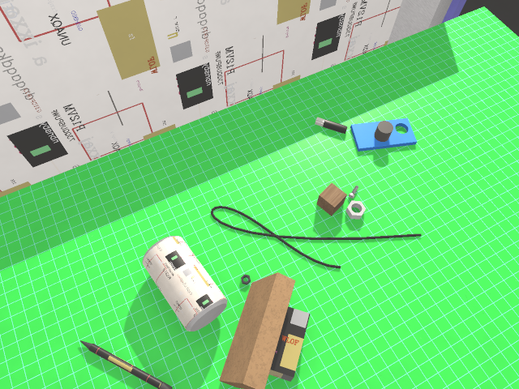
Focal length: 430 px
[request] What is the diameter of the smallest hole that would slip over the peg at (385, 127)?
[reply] 26 mm
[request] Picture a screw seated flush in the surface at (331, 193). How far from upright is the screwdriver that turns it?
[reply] 0°
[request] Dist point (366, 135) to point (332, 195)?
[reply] 153 mm
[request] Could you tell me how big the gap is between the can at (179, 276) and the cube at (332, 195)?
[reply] 209 mm
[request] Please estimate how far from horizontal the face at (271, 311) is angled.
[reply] 23°
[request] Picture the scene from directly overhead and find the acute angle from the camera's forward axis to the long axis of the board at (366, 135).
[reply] 80°
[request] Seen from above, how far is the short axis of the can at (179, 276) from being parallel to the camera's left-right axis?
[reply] 39°
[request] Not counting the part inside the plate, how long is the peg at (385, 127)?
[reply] 25 mm
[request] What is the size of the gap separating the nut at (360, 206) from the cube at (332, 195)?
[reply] 9 mm
